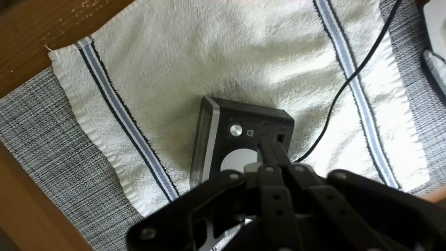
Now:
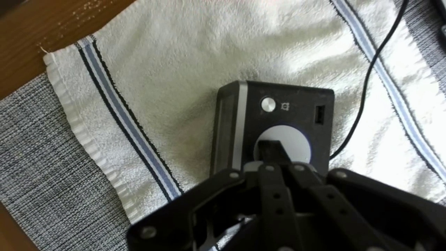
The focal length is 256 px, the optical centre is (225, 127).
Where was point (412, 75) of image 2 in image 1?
[386, 93]
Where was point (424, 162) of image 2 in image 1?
[377, 172]
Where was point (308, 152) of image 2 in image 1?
hidden
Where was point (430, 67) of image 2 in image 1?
[406, 87]
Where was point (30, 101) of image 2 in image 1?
[40, 90]
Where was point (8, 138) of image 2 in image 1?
[25, 121]
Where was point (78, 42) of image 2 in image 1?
[78, 42]
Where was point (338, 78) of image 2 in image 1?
[313, 93]
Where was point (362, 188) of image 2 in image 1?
on the gripper
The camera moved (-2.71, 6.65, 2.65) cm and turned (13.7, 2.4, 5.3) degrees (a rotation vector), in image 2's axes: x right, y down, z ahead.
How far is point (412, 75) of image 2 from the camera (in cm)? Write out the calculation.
In image 1: (386, 93)
Lens distortion: small
Corrected for the turn = (386, 93) rotated by (-13.7, -2.4, -5.3) degrees = (369, 141)
Disparity in y = 141 - 75 = 66 px
Pixels from centre = 141 - 127 = 14 px
Depth = (focal length * move down - pixels from centre * move ahead) / disparity = (256 * 6.65 - 14 * 2.65) / 66 = (1702.4 - 37.1) / 66 = 1665.3 / 66 = 25.2 cm
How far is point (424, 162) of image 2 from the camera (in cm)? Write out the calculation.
In image 1: (377, 172)
Lens distortion: small
Corrected for the turn = (377, 172) rotated by (-13.7, -2.4, -5.3) degrees = (379, 222)
Disparity in y = 222 - 162 = 60 px
Pixels from centre = 222 - 127 = 95 px
Depth = (focal length * move down - pixels from centre * move ahead) / disparity = (256 * 6.65 - 95 * 2.65) / 60 = (1702.4 - 251.75) / 60 = 1450.65 / 60 = 24.2 cm
